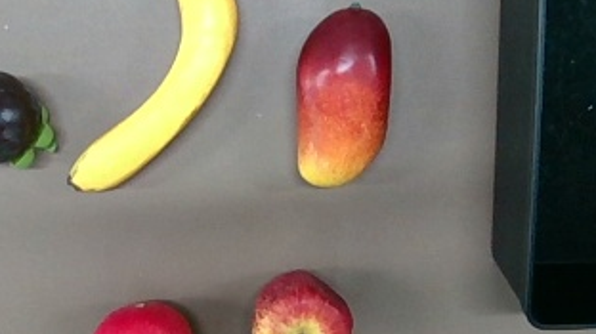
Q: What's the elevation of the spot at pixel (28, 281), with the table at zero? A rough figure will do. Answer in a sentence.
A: Its height is 0 cm.
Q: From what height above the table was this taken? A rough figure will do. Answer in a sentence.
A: It's 53 cm up.
